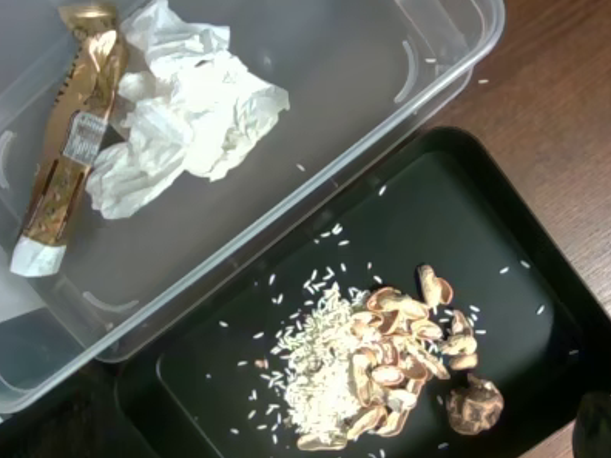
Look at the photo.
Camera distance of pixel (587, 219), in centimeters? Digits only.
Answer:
30.4
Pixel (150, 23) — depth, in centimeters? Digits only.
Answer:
29.7
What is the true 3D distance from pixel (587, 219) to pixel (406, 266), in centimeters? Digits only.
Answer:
11.7
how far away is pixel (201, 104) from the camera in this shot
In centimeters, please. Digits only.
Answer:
28.2
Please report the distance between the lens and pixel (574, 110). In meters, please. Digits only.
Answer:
0.301
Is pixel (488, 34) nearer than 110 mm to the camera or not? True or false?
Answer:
false
